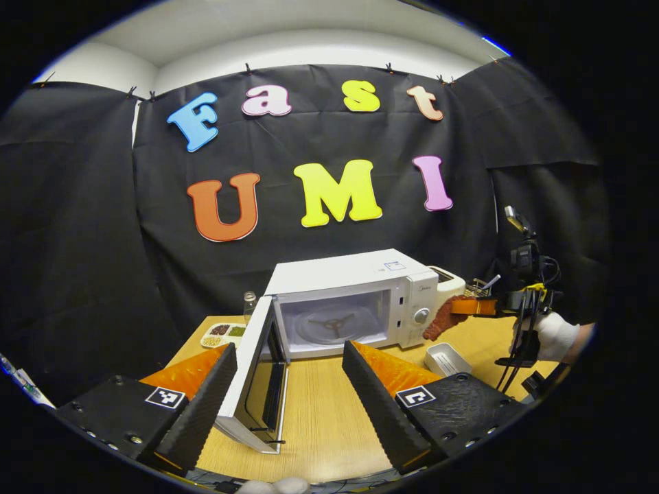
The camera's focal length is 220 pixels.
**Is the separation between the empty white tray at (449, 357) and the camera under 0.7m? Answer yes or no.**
Yes.

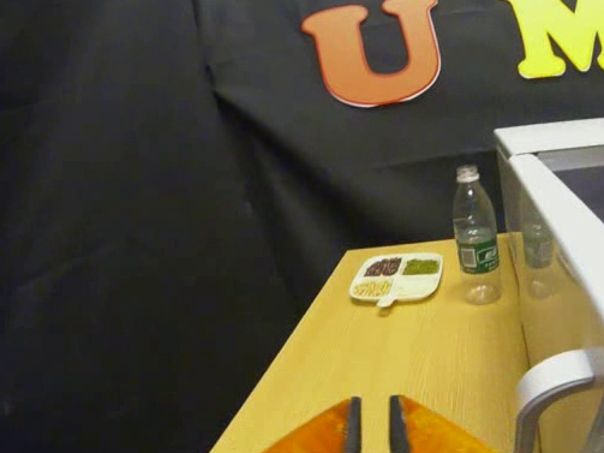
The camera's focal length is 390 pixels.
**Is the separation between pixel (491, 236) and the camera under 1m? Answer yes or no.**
Yes.

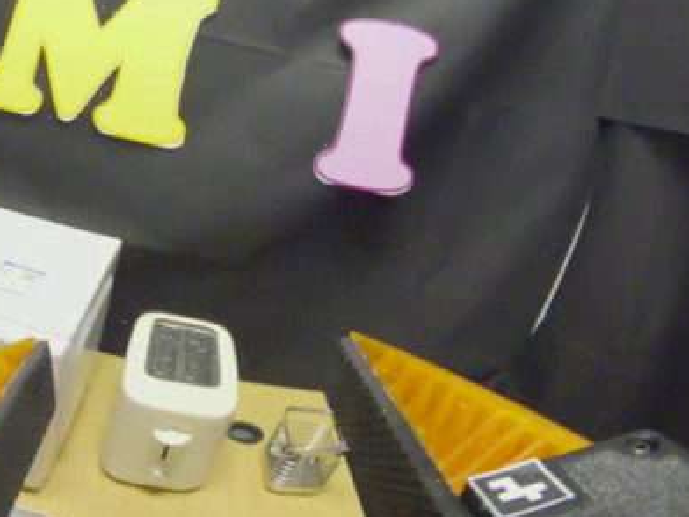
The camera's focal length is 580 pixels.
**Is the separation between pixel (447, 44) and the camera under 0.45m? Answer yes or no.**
No.

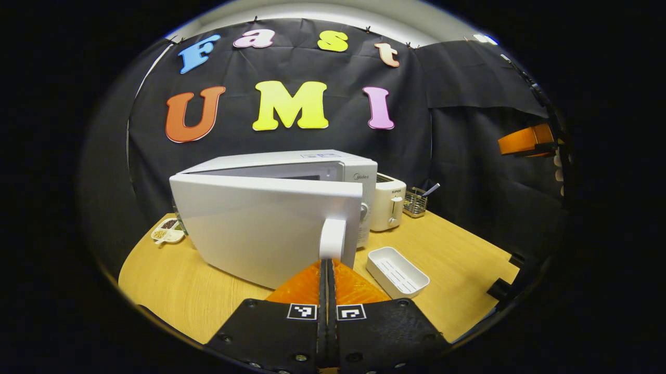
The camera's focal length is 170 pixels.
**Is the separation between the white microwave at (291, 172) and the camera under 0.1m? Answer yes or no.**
No.

